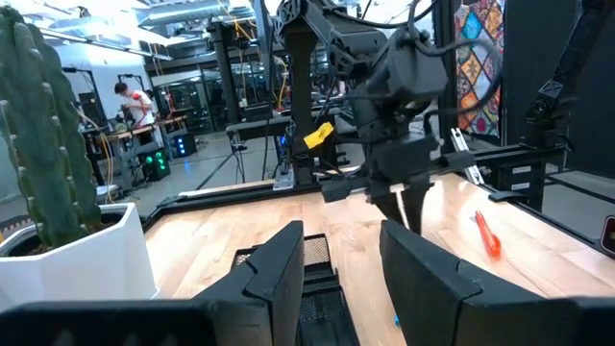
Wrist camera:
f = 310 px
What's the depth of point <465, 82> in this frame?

Depth: 3.64 m.

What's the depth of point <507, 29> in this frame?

Depth: 3.12 m.

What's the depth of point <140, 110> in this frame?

Depth: 4.49 m.

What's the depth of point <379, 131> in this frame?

Depth: 0.35 m.

